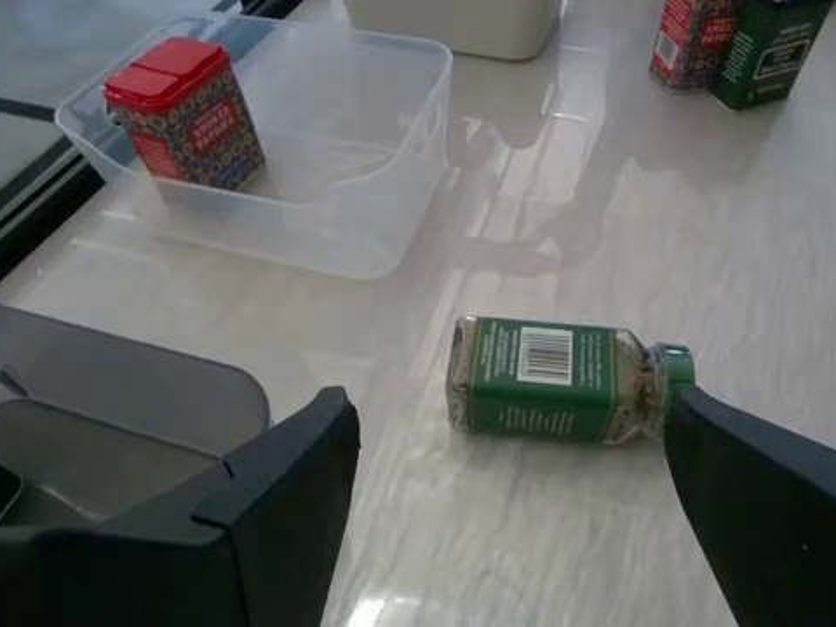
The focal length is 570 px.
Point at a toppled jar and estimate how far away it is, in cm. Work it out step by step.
Position in the image: (563, 382)
Edge pixels: (565, 439), (575, 326)
Size in the image = sqrt((575 - 565)**2 + (439 - 326)**2) = 113 px
Physical size ~ 5.2 cm
Distance = focal length * physical size / size in the image = 570 * 5.2 / 113 = 26.2 cm
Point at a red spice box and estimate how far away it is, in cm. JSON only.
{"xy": [171, 94], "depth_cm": 30.8}
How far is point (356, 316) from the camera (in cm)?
32.1
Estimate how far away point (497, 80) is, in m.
0.463
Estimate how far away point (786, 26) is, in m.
0.387
